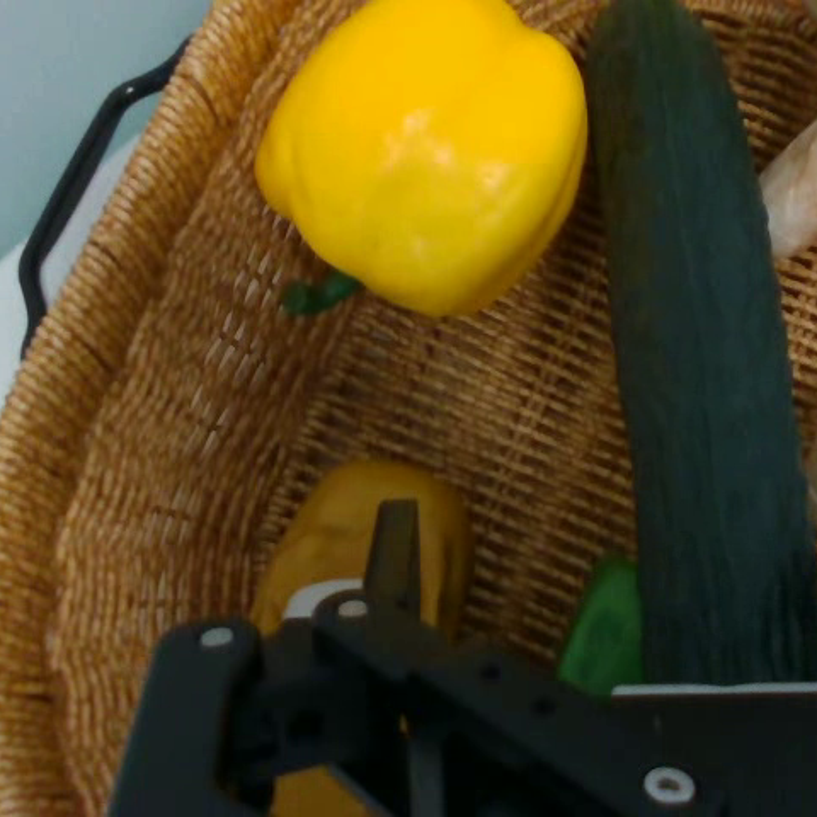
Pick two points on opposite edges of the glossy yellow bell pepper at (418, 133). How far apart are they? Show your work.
True size ≈ 7.6 cm
Opposite edges: (307, 59), (559, 227)
Apparent size = √((559 - 307)² + (227 - 59)²) = 303 px
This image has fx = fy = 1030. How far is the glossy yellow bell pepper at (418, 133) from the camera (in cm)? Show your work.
Distance from the camera = focal length · true size / apparent size = 1030 · 7.6 / 303 = 25.8 cm
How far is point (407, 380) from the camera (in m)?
0.30
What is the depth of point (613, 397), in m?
0.30
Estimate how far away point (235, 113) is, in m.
0.27
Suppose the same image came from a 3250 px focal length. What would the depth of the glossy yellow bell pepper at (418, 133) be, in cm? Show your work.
Distance from the camera = focal length · true size / apparent size = 3250 · 7.6 / 303 = 81.5 cm
